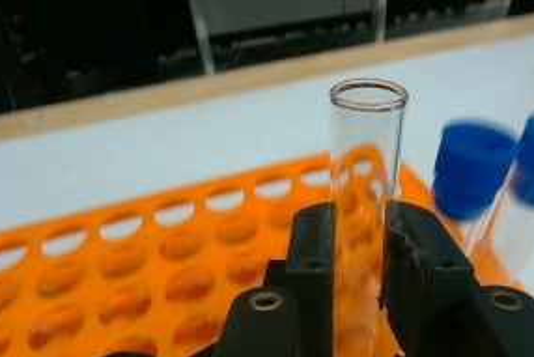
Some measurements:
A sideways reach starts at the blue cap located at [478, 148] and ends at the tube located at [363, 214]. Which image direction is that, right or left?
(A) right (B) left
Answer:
B
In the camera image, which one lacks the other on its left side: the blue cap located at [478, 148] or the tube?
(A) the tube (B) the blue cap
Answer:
A
